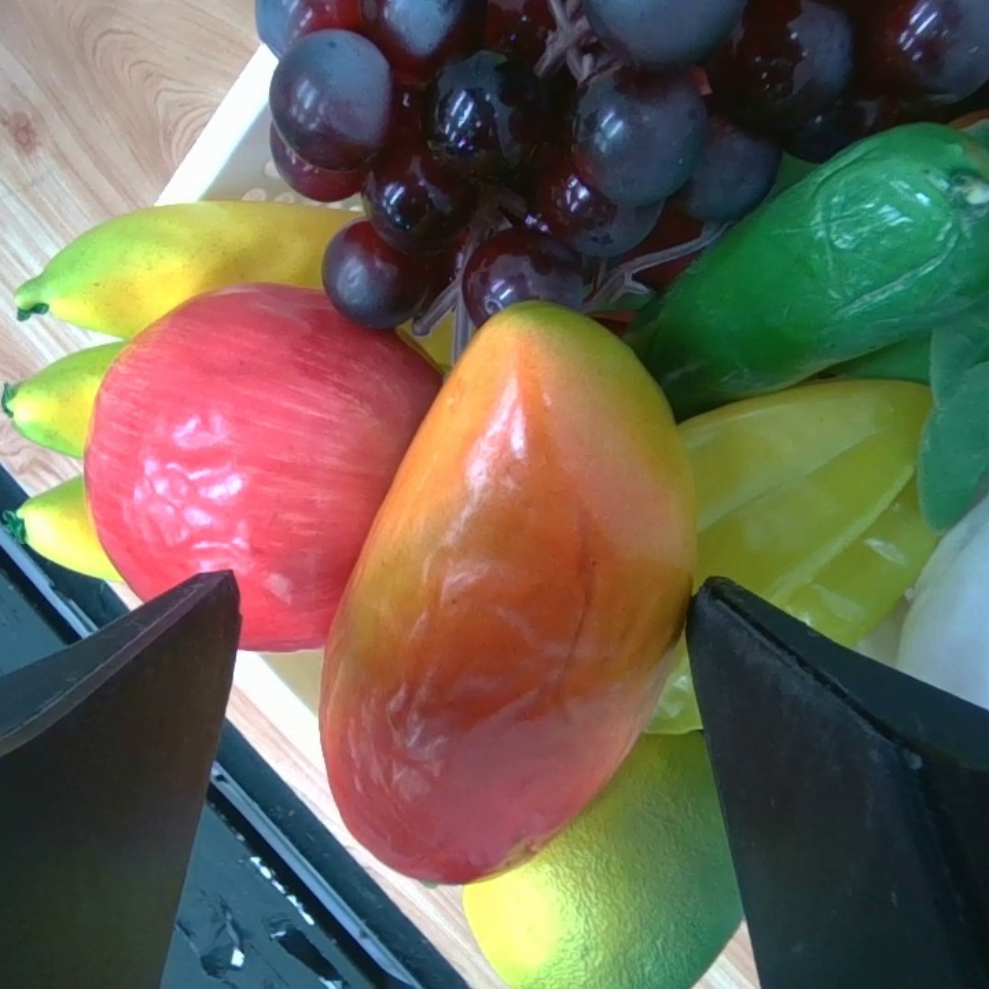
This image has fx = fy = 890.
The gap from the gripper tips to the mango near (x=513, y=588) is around 23 millimeters.
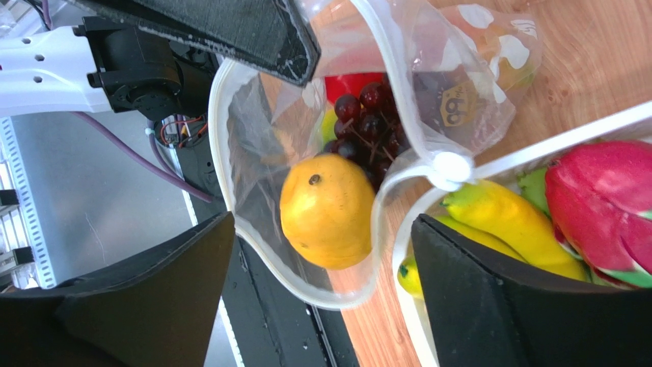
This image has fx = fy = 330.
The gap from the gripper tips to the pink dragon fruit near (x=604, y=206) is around 181 millimeters.
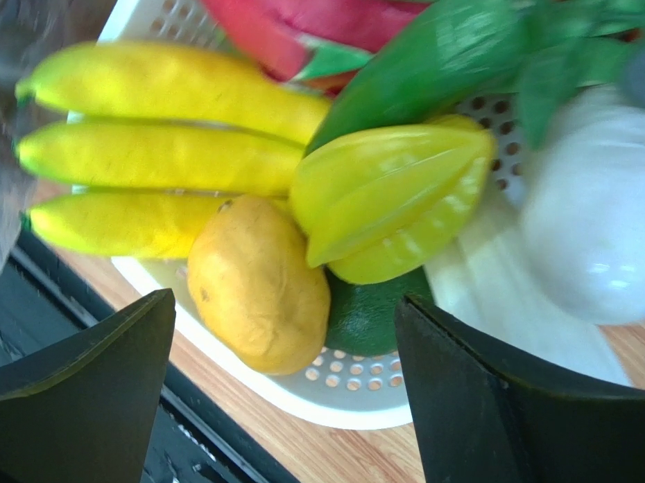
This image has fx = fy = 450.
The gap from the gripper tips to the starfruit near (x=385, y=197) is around 51 millimeters.
